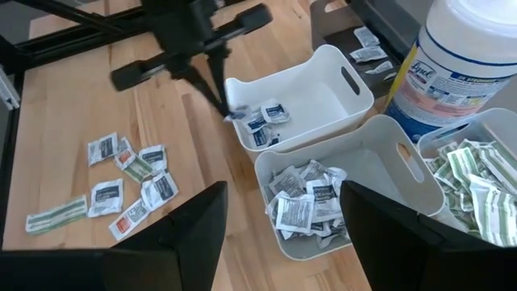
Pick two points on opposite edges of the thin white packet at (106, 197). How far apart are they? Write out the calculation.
Actual size ~ 5.1 cm
Edge pixels: (91, 201), (122, 194)
Apparent size = sqrt((122 - 91)**2 + (201 - 194)**2) = 32 px
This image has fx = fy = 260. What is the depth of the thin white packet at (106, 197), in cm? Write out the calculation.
Depth = focal length * actual size / apparent size = 260 * 5.1 / 32 = 41.4 cm
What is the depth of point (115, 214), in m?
0.397
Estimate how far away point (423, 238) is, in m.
0.061
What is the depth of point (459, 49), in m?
0.250
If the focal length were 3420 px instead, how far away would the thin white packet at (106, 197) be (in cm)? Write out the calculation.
Depth = focal length * actual size / apparent size = 3420 * 5.1 / 32 = 545.1 cm
